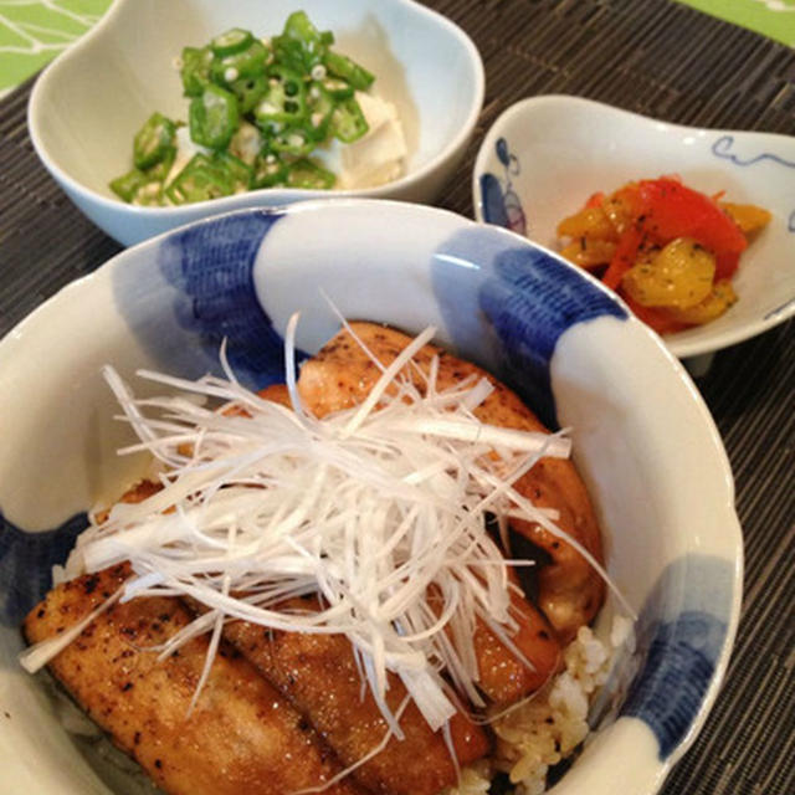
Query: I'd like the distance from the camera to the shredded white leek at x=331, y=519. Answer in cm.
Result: Approximately 22.7 cm.
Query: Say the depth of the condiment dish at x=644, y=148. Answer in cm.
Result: The condiment dish at x=644, y=148 sits about 36.3 cm away.
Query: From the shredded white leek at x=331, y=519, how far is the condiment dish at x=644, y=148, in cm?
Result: Best guess: 18.0 cm.
